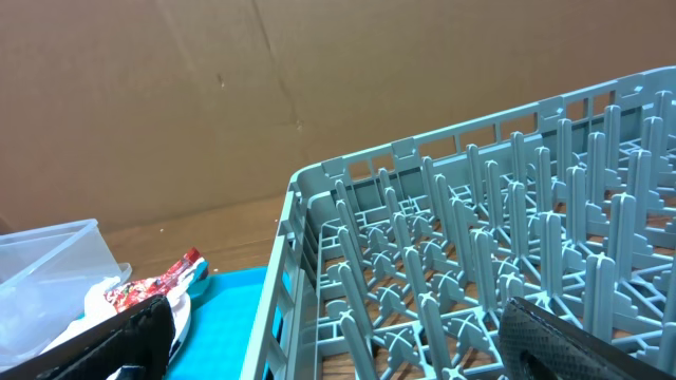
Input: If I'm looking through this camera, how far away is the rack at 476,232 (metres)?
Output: ~0.252m
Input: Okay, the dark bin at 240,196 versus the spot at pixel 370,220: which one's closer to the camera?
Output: no dark bin visible
